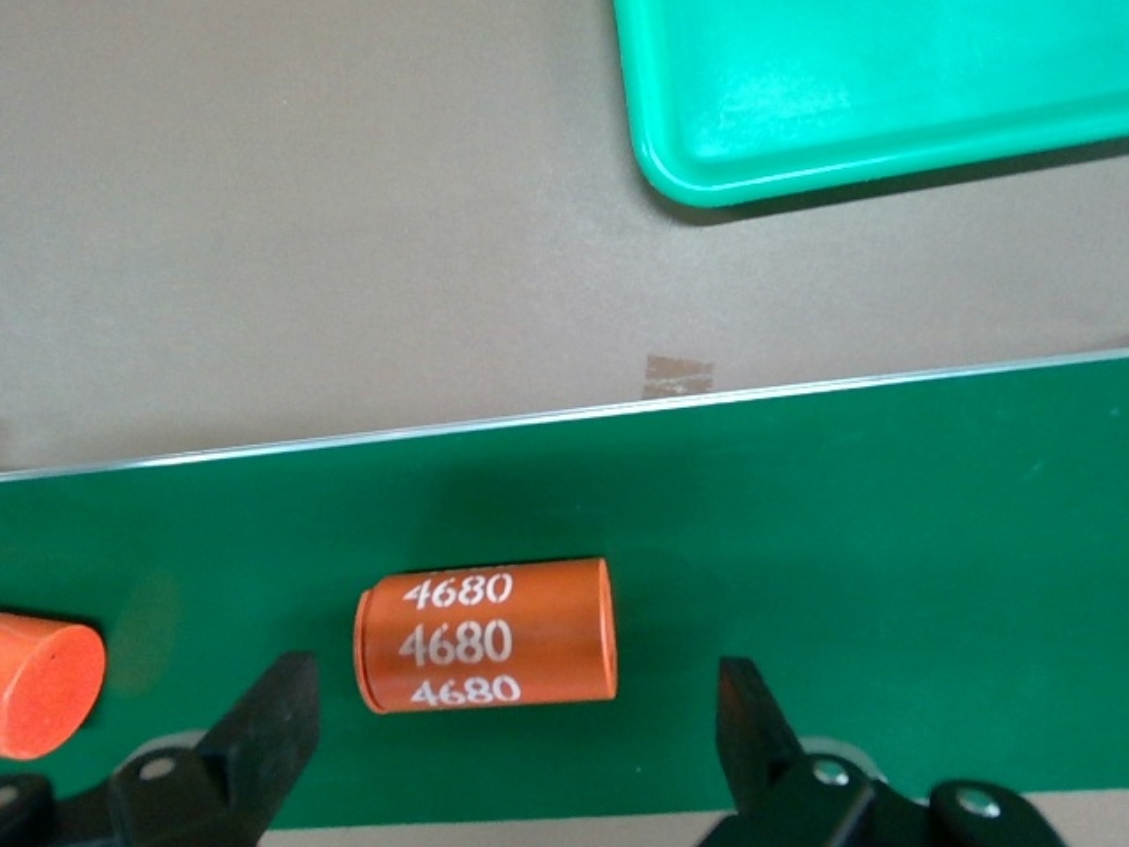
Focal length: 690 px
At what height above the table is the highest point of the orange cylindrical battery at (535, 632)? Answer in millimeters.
106 millimetres
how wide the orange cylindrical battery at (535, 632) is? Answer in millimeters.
43 millimetres
